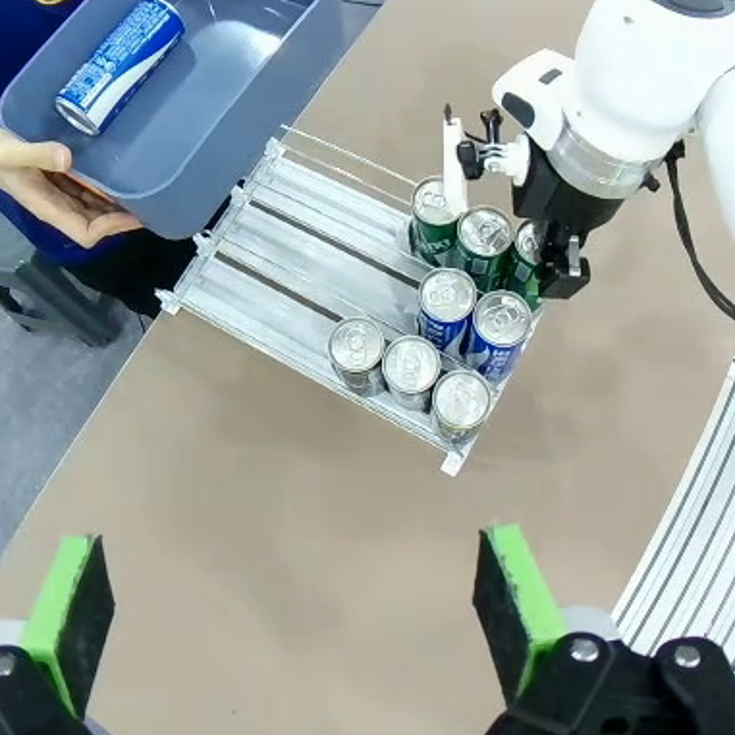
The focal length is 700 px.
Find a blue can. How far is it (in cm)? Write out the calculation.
Pixel: (448, 292)
Edges: (420, 301), (470, 317)
Size in pixels = √((470 − 420)² + (317 − 301)²) = 52 px
True size ≈ 4.6 cm
Distance = focal length × true size ÷ size in pixels = 700 × 4.6 ÷ 52 = 61.9 cm
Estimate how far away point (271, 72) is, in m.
0.522
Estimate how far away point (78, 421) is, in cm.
171.2
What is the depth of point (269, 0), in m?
0.620
